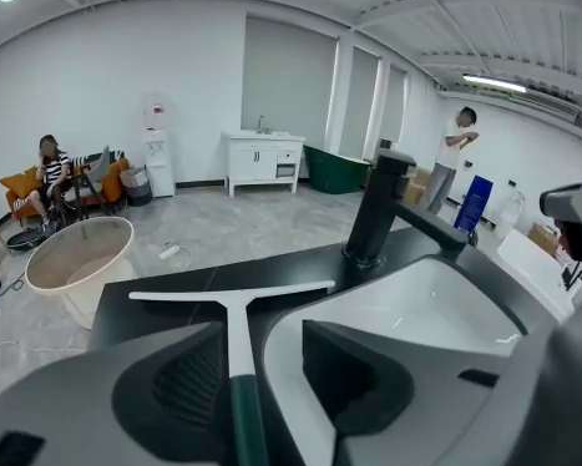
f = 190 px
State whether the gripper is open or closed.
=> Open
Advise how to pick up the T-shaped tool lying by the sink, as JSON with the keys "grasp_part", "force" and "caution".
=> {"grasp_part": "the dark green handle", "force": "gentle but firm", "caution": "keep the wide head clear of the faucet and basin"}
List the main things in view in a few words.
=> Squeegee, sink, black faucet, bin, white cabinet, green bathtub, water dispenser, two people
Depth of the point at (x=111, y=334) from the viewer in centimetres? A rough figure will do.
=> ~13 cm
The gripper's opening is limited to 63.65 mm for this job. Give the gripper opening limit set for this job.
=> 63.65 mm
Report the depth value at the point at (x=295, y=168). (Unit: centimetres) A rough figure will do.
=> ~251 cm
